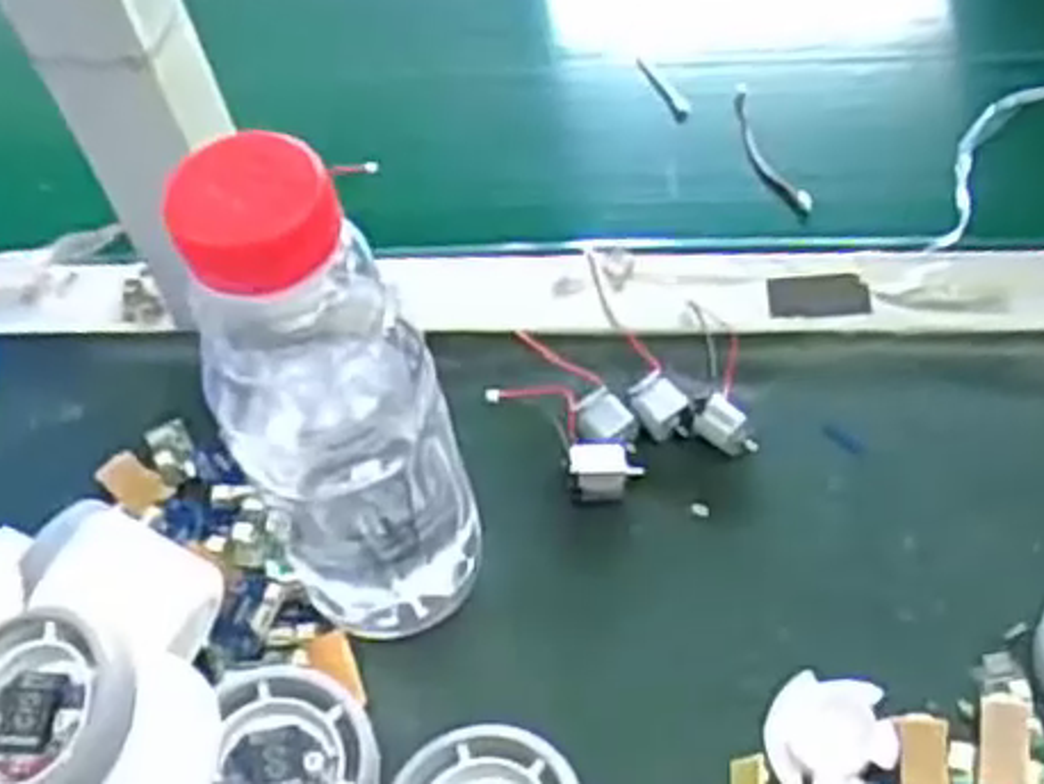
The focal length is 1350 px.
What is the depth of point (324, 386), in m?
0.38
